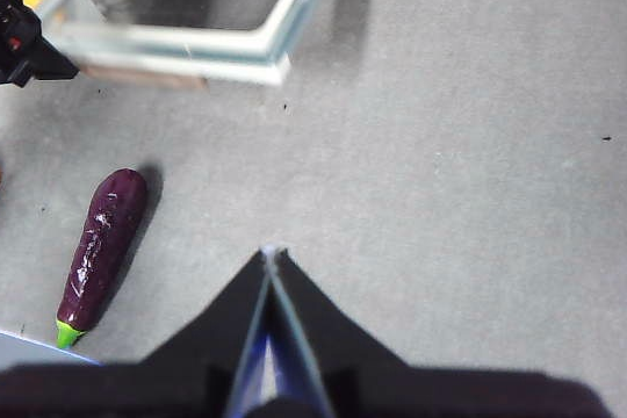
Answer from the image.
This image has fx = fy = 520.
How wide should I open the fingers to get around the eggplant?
Approximately 4.0 cm.
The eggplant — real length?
Approximately 16.4 cm.
